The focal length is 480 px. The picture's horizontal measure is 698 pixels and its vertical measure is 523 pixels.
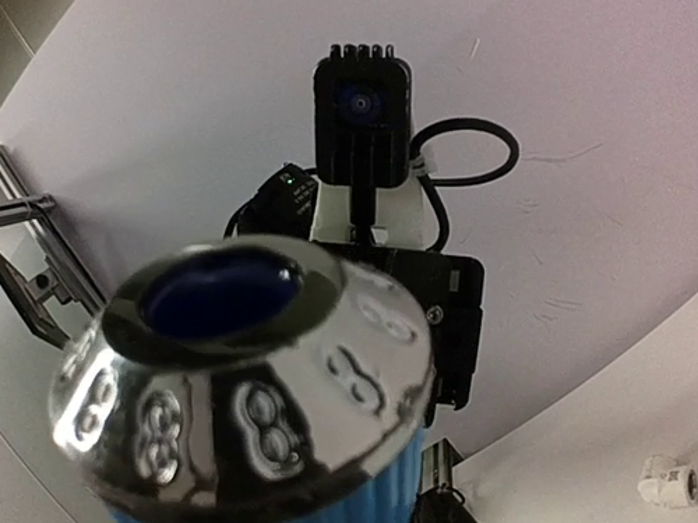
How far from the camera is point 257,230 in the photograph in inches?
10.72

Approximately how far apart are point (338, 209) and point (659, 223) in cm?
57.1

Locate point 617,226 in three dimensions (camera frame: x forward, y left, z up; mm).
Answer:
(584, -364, 49)

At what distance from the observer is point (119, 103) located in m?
0.660

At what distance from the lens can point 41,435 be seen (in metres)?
1.328

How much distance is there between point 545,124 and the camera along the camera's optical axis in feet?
1.889

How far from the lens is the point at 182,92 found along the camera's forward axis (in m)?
0.642

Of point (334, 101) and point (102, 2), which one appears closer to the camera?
point (334, 101)

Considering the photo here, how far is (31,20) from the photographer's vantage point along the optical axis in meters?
1.009

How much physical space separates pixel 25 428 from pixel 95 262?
1.092 meters

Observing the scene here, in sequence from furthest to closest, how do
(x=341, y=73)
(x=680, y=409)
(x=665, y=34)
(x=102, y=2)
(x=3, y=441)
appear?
1. (x=3, y=441)
2. (x=102, y=2)
3. (x=665, y=34)
4. (x=680, y=409)
5. (x=341, y=73)

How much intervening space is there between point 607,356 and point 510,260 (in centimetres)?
21.0

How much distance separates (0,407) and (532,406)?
66.24 inches

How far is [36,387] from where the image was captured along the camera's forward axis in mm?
1284

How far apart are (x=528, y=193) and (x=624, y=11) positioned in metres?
0.296

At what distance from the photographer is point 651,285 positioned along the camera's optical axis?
58.9 cm

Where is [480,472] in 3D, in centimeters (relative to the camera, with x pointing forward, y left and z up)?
(61.0, -18.6, -29.1)

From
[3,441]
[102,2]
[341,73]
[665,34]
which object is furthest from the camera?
[3,441]

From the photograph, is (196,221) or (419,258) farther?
(196,221)

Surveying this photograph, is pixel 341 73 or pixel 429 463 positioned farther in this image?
pixel 429 463

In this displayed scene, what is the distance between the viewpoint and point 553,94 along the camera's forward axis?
565mm

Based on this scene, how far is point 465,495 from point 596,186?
448 mm

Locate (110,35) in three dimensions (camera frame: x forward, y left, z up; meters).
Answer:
(0.637, 0.369, 0.360)
